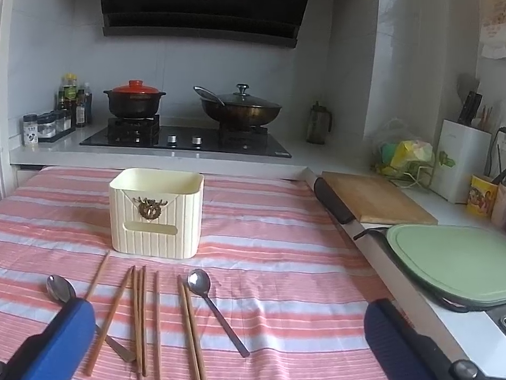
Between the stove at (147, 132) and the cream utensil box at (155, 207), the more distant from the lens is the stove.
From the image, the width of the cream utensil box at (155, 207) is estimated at 15.9cm.
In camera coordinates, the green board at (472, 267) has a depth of 46.1cm.
